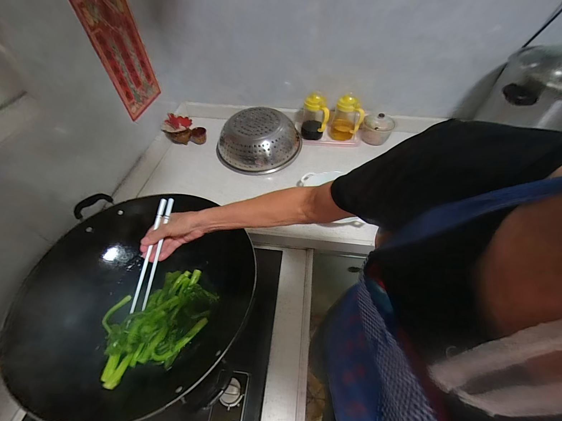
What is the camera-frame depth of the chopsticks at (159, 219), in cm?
47.0
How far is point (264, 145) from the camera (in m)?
0.806
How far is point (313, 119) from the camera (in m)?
0.847
